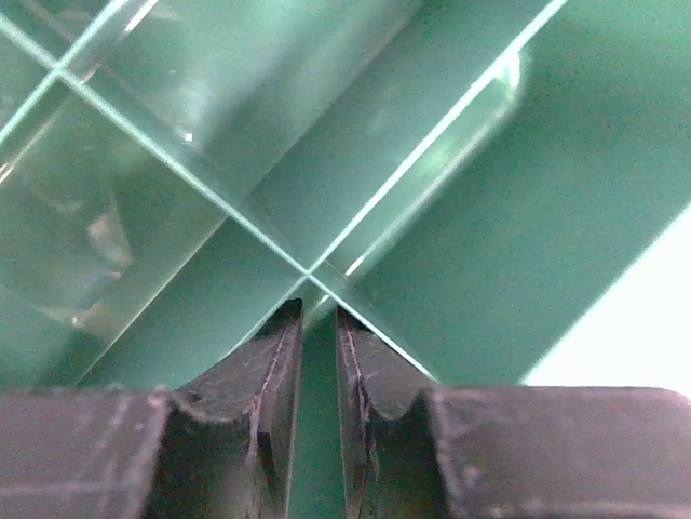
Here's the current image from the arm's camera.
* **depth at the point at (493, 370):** 14.6 cm
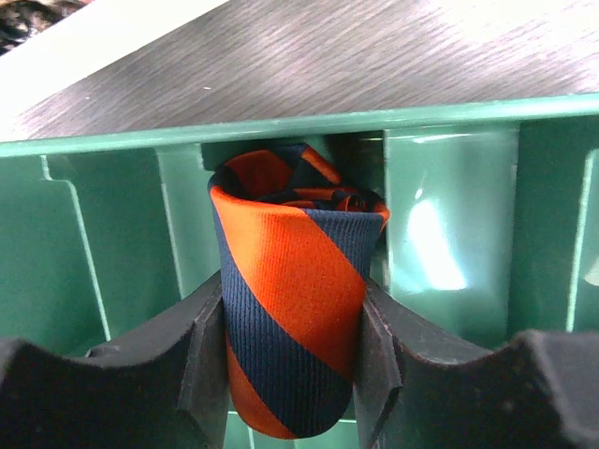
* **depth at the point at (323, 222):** 10.0 cm
